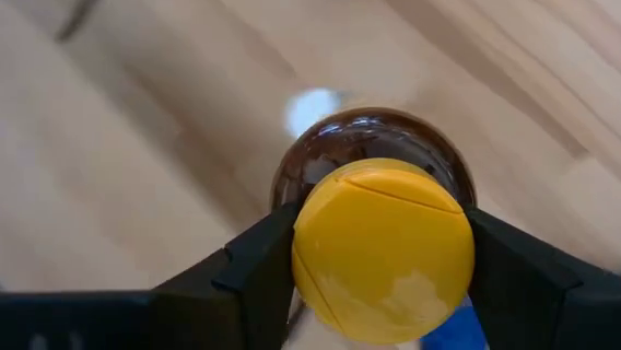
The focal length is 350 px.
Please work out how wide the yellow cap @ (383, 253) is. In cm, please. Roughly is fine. 5 centimetres
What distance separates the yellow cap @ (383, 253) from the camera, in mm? I'd say 85 millimetres.
